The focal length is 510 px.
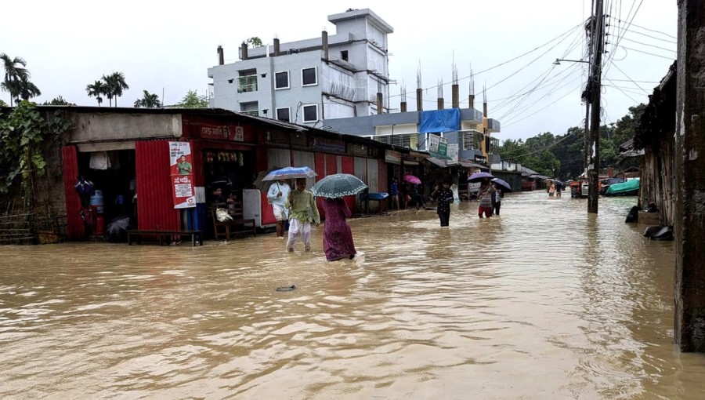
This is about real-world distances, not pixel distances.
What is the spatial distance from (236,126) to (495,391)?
1259 cm

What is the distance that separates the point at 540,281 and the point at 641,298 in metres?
1.36

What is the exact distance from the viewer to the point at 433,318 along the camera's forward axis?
17.3 feet

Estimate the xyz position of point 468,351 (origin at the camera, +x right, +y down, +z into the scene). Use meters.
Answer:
(0.97, 1.26, 4.22)

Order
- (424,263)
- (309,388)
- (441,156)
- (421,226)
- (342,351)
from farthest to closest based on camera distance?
(441,156), (421,226), (424,263), (342,351), (309,388)

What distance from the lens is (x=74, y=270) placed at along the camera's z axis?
9125 millimetres

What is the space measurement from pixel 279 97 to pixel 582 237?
132 ft

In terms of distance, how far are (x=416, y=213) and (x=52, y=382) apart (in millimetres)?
21028

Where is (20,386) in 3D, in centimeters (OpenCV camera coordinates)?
(-249, 139, 380)

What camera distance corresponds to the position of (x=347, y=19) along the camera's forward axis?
54.0m

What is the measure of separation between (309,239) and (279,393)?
721 centimetres

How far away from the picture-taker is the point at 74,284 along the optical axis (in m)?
7.83

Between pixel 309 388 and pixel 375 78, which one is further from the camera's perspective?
pixel 375 78

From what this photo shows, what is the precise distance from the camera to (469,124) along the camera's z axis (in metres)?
47.5

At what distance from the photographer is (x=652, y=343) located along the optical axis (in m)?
4.30

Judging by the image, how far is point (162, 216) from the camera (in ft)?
43.6

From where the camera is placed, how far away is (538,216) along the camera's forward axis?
65.2 ft

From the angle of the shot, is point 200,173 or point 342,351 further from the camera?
point 200,173

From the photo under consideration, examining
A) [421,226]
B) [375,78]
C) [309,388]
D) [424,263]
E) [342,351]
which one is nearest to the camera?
[309,388]

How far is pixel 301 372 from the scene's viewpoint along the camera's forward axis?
3.92 metres

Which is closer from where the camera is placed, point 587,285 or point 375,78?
point 587,285

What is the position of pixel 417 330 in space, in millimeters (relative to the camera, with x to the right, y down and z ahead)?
(626, 1248, 4848)

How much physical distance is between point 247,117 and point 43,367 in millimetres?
10809
